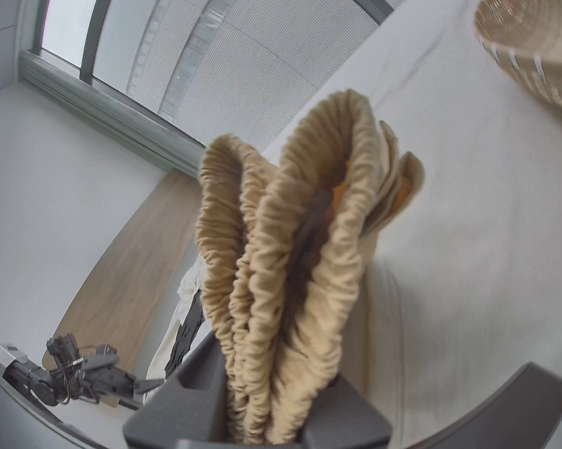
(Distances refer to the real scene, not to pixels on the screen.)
Input: The spot at (x=162, y=182) and the spot at (x=140, y=286): distance?
Output: 734 mm
Input: Between the spot at (x=304, y=81) and the spot at (x=170, y=211), which is at greater depth?
Output: the spot at (x=170, y=211)
Input: Camera-to-spot at (x=257, y=95) range?
Output: 1064 mm
Input: So how far away from us is the spot at (x=162, y=182) in this picture?
Output: 1203 mm
